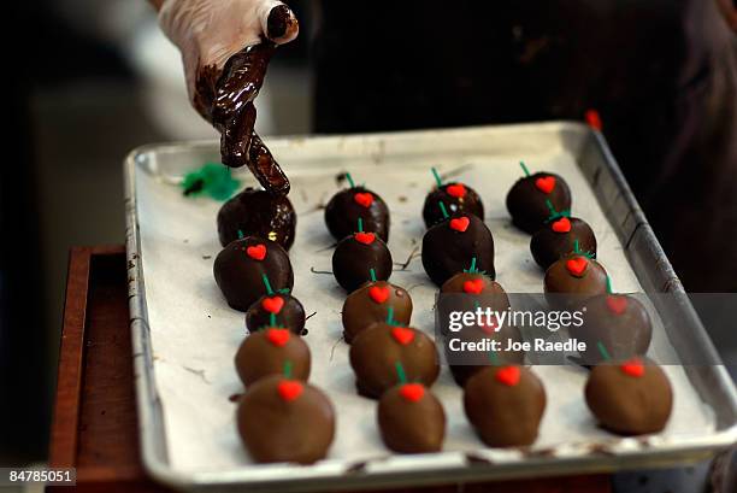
[INFO] the chocolate dipped strawberry located at (286, 421) distance from viewpoint: 0.846 m
[INFO] depth order the spot at pixel (522, 333) vs the spot at pixel (465, 106) - farther: The spot at pixel (465, 106)
[INFO] depth order the spot at pixel (612, 409) vs the spot at pixel (650, 69) - farther: The spot at pixel (650, 69)
